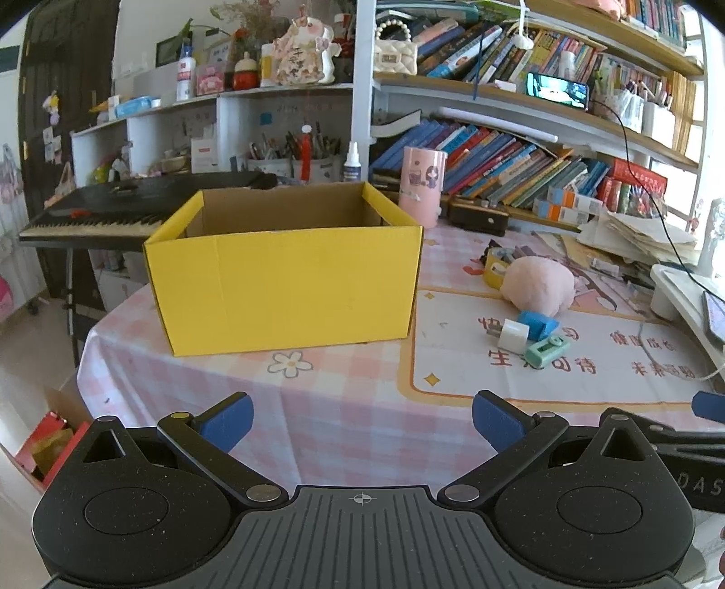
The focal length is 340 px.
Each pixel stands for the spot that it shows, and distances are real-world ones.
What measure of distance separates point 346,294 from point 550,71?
778 millimetres

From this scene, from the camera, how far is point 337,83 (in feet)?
2.232

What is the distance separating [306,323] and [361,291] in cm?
5.8

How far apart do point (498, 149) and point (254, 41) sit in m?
0.743

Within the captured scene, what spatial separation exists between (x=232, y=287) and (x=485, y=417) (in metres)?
0.220

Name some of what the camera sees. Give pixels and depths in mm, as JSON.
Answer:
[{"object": "yellow cardboard box", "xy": [286, 277], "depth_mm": 272}]

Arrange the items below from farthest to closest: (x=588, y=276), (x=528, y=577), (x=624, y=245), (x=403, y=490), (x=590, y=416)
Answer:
(x=624, y=245), (x=588, y=276), (x=590, y=416), (x=403, y=490), (x=528, y=577)

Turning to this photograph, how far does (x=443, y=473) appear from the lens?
280mm

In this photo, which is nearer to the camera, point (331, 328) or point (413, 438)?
point (413, 438)

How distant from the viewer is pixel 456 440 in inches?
10.16

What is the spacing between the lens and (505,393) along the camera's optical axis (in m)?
0.276

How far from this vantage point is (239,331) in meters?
0.290

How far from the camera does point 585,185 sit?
27.40 inches

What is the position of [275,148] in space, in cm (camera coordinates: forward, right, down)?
(86.9, -25.5, -46.8)

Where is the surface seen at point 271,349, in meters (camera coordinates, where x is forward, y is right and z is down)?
(0.308, -0.087, 0.035)

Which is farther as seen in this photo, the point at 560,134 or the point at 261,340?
the point at 560,134

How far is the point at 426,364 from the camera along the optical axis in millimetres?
304

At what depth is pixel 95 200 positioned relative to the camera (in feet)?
2.448
